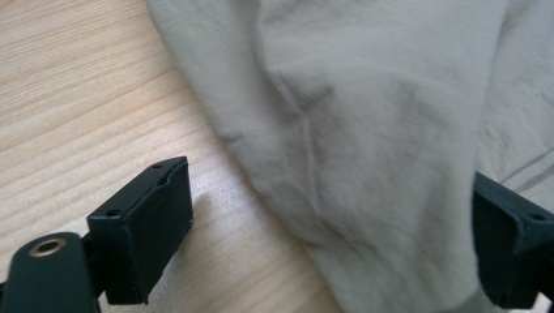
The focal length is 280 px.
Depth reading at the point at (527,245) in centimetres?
Roughly 6.2 cm.
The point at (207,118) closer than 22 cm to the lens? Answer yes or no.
Yes.
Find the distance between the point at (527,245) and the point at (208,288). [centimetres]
Roughly 8.5 cm.
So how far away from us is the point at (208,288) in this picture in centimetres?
Roughly 9.1 cm.
